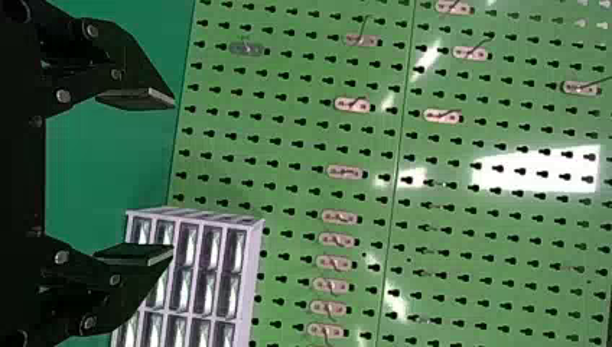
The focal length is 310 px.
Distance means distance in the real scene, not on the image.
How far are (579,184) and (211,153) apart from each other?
2.709ft

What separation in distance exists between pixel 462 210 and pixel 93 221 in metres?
0.702

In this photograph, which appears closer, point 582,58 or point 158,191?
point 158,191

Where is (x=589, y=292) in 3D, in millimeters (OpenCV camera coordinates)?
(624, 256, 679)

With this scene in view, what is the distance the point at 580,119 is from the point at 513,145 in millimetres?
163

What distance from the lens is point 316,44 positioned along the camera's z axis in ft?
2.301

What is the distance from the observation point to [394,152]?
0.691 meters

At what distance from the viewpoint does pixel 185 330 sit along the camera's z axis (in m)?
0.531

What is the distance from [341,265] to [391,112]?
1.205 ft

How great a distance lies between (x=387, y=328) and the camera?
680 mm

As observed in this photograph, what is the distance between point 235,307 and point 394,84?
558 mm

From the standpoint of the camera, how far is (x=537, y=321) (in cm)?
67.8

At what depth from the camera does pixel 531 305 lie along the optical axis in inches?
26.69

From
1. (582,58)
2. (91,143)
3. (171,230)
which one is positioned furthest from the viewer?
(582,58)

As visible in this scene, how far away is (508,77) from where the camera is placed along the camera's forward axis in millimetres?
694

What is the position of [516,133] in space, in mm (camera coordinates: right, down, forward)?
(470, -94, 690)

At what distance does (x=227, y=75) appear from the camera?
70.0 centimetres

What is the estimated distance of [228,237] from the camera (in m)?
0.542

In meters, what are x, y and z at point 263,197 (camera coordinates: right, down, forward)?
(-0.092, 0.047, 0.690)

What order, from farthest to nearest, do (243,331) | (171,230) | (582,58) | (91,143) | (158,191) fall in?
(582,58), (158,191), (243,331), (171,230), (91,143)

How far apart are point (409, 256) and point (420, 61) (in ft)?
1.431

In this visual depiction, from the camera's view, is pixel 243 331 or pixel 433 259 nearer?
pixel 243 331

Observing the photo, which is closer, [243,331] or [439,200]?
[243,331]
